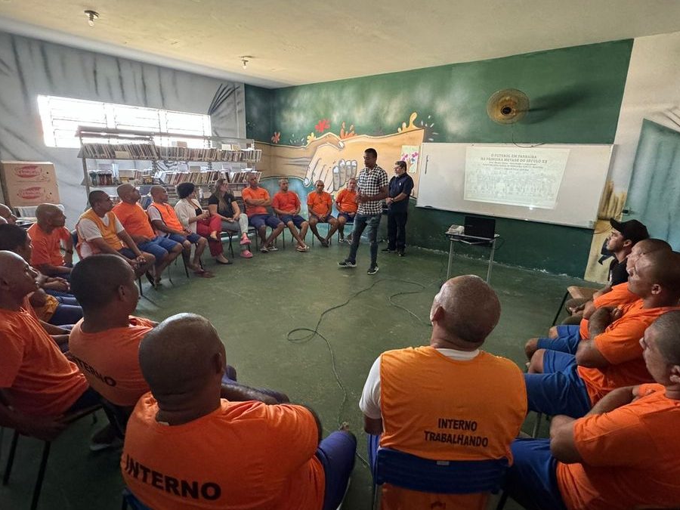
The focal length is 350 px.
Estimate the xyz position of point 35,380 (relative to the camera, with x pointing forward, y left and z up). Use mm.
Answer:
(1452, 1223, -504)

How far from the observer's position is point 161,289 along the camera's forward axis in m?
4.04

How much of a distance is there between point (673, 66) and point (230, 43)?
209 inches

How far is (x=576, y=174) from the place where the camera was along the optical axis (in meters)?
4.47

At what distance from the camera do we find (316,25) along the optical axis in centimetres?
394

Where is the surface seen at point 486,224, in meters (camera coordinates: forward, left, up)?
(3.79, -1.61, 0.33)

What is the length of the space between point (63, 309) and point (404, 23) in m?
4.04

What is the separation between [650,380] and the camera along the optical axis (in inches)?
56.4

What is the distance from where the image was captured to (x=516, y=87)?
15.8ft

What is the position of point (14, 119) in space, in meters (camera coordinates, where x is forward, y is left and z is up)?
(5.23, 4.69, 1.96)

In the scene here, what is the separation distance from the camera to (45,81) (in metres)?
5.39

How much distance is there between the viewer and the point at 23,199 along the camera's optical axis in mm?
5281

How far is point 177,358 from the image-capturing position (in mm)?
821

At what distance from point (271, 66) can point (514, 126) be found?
406cm

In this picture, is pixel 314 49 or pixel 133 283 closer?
pixel 133 283

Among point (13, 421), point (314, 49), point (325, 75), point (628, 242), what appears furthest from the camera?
point (325, 75)

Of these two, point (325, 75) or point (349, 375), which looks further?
point (325, 75)

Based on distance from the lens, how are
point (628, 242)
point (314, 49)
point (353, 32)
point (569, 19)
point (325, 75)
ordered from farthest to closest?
point (325, 75) → point (314, 49) → point (353, 32) → point (569, 19) → point (628, 242)

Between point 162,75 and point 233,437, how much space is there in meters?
7.46

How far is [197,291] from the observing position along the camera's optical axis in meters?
3.99

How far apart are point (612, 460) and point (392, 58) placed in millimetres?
5479

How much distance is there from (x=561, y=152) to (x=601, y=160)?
47cm

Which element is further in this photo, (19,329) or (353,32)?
(353,32)
